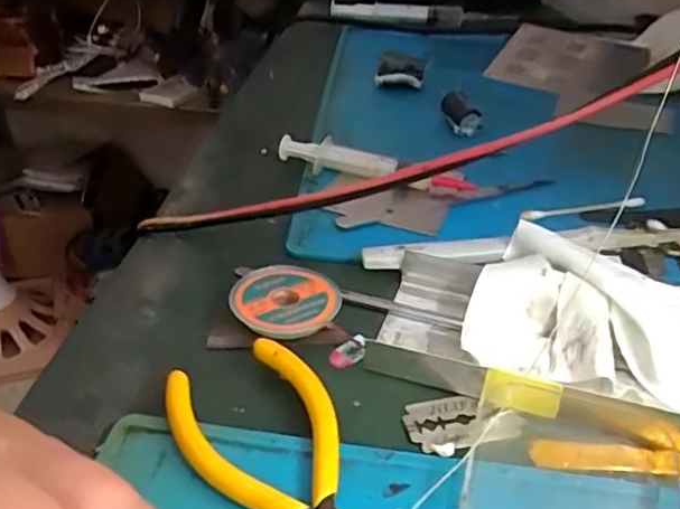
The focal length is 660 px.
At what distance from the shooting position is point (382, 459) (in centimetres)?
22.4

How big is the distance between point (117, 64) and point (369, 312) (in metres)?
0.958

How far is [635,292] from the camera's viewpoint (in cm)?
27.6

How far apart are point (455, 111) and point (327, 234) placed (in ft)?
0.448

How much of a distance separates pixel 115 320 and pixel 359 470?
123 mm

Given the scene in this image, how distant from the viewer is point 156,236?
12.94 inches

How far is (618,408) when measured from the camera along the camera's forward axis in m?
0.229

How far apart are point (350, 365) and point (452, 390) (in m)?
0.041

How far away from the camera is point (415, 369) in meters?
0.253

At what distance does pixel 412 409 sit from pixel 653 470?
8.1 cm

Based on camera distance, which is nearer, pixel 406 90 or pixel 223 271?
pixel 223 271

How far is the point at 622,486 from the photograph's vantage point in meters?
0.220

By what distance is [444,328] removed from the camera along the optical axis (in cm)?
28.1

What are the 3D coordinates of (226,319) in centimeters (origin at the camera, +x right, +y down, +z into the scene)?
(-4.8, 2.8, 28.1)

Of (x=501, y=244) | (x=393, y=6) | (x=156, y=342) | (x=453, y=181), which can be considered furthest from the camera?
(x=393, y=6)

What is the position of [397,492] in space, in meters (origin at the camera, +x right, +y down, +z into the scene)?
(0.018, 0.077, 0.217)

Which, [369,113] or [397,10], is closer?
[369,113]

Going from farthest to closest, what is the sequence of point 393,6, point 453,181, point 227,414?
1. point 393,6
2. point 453,181
3. point 227,414

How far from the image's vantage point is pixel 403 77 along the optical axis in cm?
46.1

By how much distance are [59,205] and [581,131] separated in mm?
1236

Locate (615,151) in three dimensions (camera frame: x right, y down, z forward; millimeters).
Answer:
(163, -61, 401)

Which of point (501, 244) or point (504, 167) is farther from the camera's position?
point (504, 167)

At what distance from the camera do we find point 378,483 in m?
0.218
